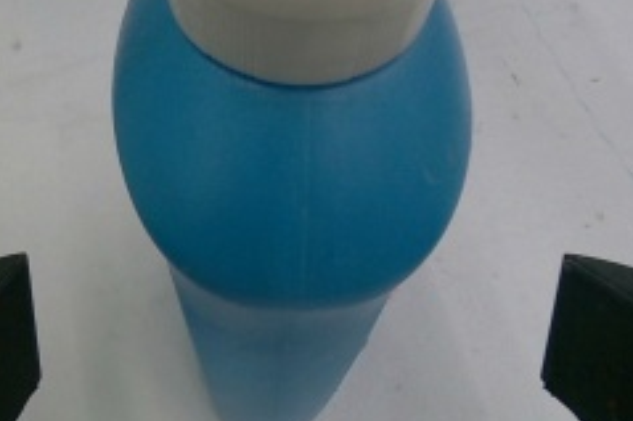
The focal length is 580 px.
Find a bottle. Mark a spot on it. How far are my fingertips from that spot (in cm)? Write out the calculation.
Where the fingertips would meet: pixel (279, 279), depth ≈ 11.2 cm
Bottle: pixel (292, 91), depth ≈ 6.1 cm
Forward = object depth - fingertip depth = 6.1 - 11.2 = -5.1 cm
Right of the fingertips ≈ -0.3 cm
Down from the fingertips ≈ -2.3 cm
Straight-line distance = √(forward² + right² + down²) = √((-5.1)² + (-0.3)² + (-2.3)²) = 5.6 cm
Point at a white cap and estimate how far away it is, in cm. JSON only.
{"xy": [300, 1], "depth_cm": 5.0}
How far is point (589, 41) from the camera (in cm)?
30.1
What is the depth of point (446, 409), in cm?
22.2
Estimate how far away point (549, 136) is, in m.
0.276
